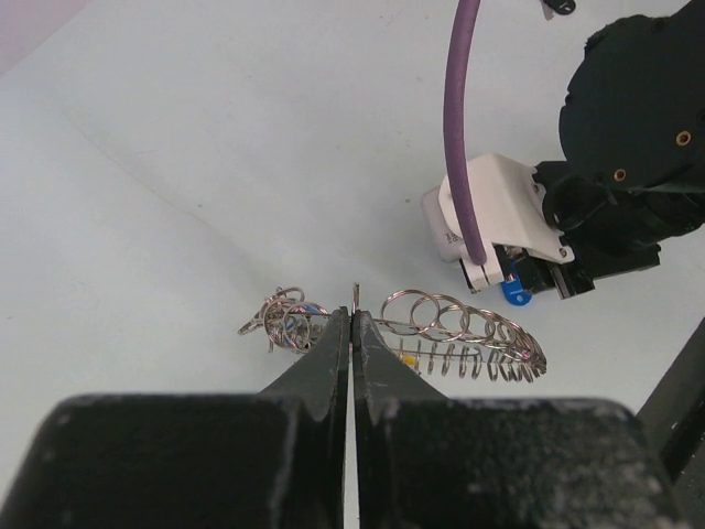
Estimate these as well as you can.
Compute the depth difference, pixel 651,197 minus pixel 333,354. Give it in mm. No need to be exact. Digits only.
Answer: 110
How far off is pixel 333,354 from pixel 115,256? Give it in mm. No need to be exact. Digits only.
Answer: 383
Estimate, in the real 3D scene, the distance from pixel 128,420 to pixel 651,197. Give it in mm. No need to be exact. Digits only.
Answer: 248
Farther one, pixel 444,270 or pixel 19,33?
Answer: pixel 19,33
Which is the closer of the two, pixel 128,420 or pixel 7,409?
Answer: pixel 128,420
Is pixel 115,256 less than 290 mm away from where the picture was taken? Answer yes or no.
Answer: No.
